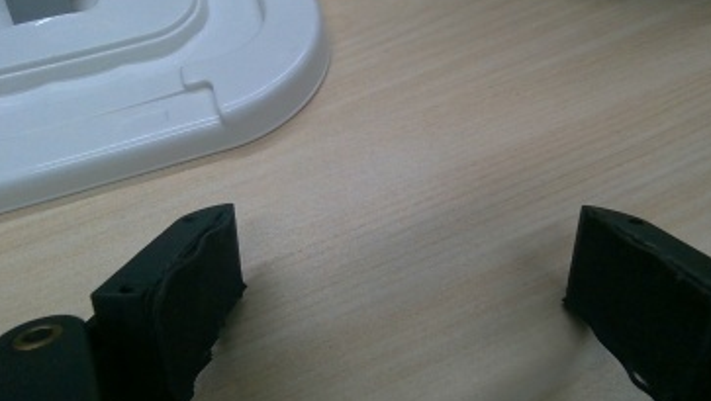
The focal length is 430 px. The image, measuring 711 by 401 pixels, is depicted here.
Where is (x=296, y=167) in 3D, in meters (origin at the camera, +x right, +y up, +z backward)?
(-0.017, 0.010, -0.125)

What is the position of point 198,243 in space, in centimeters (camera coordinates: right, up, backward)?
(-2.9, -0.8, -7.8)

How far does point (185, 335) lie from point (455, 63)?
0.383 ft

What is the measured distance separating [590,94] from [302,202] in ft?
0.323

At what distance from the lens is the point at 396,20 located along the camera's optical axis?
0.499 feet

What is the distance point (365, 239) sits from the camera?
114 mm

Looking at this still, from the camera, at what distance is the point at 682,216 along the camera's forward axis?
11.4 cm

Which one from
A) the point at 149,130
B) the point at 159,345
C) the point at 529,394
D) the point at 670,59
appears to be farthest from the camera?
the point at 670,59

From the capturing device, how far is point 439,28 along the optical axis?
0.493ft

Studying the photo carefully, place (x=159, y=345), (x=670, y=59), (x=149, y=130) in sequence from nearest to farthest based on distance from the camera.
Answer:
(x=159, y=345), (x=149, y=130), (x=670, y=59)

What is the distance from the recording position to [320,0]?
0.157m

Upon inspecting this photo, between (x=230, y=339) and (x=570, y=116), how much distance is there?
11.8 centimetres

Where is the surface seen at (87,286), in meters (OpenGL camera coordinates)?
(-0.068, -0.022, -0.109)

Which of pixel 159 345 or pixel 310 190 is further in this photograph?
pixel 310 190

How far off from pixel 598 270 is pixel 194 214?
81mm

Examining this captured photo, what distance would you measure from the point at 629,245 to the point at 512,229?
0.042m

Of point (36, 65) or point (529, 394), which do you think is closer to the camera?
point (529, 394)

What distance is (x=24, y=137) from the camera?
4.67 inches

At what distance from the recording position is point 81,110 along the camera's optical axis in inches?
4.94

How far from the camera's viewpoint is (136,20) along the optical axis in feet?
0.448

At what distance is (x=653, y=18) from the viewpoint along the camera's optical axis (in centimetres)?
15.1

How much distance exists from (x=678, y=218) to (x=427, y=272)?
7.2 cm

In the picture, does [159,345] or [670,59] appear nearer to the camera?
[159,345]
